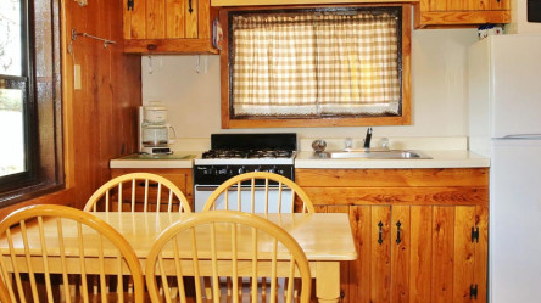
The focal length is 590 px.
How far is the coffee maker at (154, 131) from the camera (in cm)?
355.7
